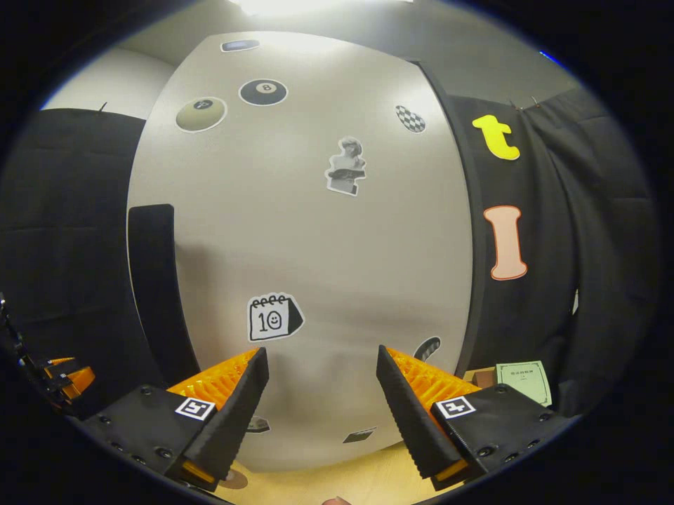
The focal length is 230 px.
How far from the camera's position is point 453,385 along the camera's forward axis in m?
0.083

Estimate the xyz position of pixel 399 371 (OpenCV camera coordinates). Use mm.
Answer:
(35, 72, 103)

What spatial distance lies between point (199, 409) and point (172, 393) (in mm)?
17

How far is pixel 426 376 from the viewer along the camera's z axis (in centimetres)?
9.7

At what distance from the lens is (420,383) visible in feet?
0.301

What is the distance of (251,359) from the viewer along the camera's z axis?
10.9 centimetres

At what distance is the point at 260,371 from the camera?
113 mm

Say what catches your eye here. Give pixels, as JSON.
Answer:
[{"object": "round brown disc", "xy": [236, 480]}, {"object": "green card", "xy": [524, 379]}]

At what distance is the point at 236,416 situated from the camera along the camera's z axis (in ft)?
0.196

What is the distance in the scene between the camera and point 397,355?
12.7 cm

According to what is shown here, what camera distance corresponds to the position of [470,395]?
6.4 centimetres

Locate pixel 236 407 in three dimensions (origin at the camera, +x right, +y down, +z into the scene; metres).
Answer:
(-0.040, 0.071, 0.064)

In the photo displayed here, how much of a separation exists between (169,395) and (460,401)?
11.6 cm
